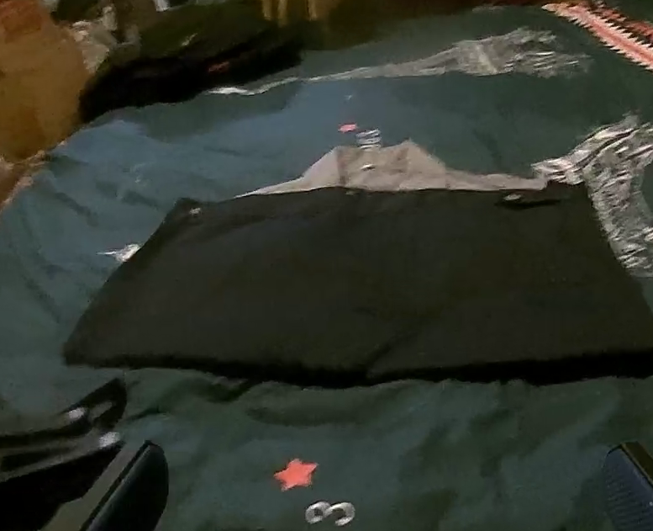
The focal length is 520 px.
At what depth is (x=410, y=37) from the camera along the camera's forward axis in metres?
1.17

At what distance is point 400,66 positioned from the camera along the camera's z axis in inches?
39.03

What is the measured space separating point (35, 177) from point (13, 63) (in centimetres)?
95.6

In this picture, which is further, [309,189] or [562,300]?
[309,189]

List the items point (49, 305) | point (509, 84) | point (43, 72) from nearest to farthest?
point (49, 305), point (509, 84), point (43, 72)

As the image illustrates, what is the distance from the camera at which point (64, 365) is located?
47.0cm

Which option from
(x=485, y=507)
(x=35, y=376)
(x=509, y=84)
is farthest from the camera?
(x=509, y=84)

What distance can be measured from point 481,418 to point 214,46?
1028 millimetres

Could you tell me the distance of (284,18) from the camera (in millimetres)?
1180

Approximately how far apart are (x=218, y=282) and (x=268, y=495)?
23.5 centimetres

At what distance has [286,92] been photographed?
986 millimetres

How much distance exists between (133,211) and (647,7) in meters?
1.27

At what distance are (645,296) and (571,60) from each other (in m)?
0.62

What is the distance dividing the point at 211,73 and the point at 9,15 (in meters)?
1.10

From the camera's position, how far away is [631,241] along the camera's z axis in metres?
0.44

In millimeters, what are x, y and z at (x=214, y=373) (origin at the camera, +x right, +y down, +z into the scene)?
(-96, 90, 427)

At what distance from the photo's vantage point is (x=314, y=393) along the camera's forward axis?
0.39 metres

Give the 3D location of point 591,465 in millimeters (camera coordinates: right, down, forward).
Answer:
(169, 129, 284)

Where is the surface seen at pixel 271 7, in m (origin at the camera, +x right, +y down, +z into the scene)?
(-0.152, -0.652, 1.191)

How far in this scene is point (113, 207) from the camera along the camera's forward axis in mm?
726

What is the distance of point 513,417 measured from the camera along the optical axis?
0.33 meters

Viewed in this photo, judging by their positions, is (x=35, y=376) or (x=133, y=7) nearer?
(x=35, y=376)

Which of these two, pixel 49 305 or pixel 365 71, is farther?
pixel 365 71
